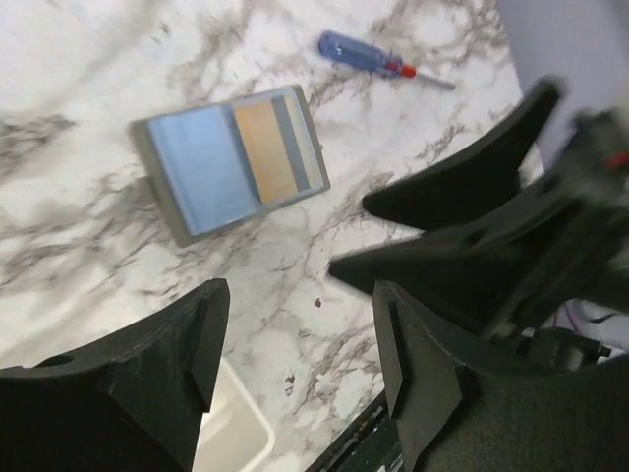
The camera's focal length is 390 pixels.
(1) Given the spot at pixel (68, 336) and the spot at pixel (456, 278), return the one farther from the camera.
(1) the spot at pixel (68, 336)
(2) the spot at pixel (456, 278)
Solution: 1
(2) I need to know: is the spot at pixel (228, 431) nearer the camera than the spot at pixel (359, 140) is?
(1) No
(2) Yes
Solution: 2
(3) Estimate the distance from the camera to the spot at pixel (232, 229).
(1) 13 inches
(2) 57 inches
(3) 28 inches
(4) 117 inches
Solution: 1
(4) Could you tell me how far apart the spot at pixel (282, 242) and the spot at pixel (359, 140) really are?
(1) 6 inches
(2) 11 inches
(3) 8 inches
(4) 4 inches
Solution: 1
(5) Distance from camera to the spot at pixel (363, 160): does it exceed 25 inches?
(1) No
(2) Yes
Solution: 1
(6) how far away is the spot at pixel (282, 242) from the camera in this shot
(1) 14 inches
(2) 70 inches
(3) 32 inches
Solution: 1
(7) Estimate how far the spot at pixel (456, 278) lies from the spot at pixel (228, 431) in the physical scene.
(1) 5 inches
(2) 10 inches
Solution: 2
